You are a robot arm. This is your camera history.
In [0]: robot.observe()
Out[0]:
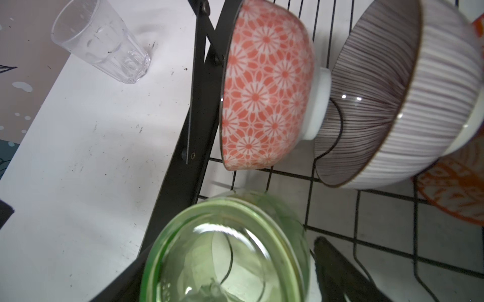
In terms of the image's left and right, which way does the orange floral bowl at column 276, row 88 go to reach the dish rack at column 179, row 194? left
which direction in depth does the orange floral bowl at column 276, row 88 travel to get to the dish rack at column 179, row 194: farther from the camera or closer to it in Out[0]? farther
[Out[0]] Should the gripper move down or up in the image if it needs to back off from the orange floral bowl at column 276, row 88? down
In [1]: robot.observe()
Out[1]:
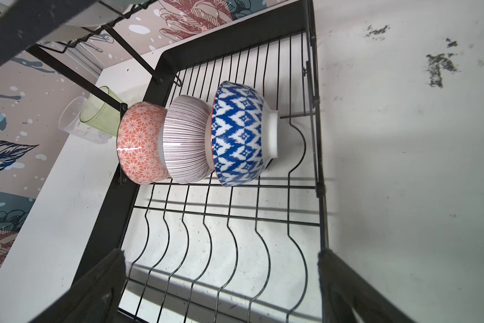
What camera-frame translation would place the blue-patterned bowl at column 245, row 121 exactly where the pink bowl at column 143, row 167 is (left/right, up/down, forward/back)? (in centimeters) left: 12.3, down: 4.8, forward: 7.1
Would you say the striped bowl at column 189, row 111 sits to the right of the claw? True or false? false
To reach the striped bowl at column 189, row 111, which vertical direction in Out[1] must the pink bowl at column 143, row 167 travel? up
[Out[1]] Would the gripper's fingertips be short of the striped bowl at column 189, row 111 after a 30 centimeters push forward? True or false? false
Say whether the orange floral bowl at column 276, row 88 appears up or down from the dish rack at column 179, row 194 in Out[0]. up
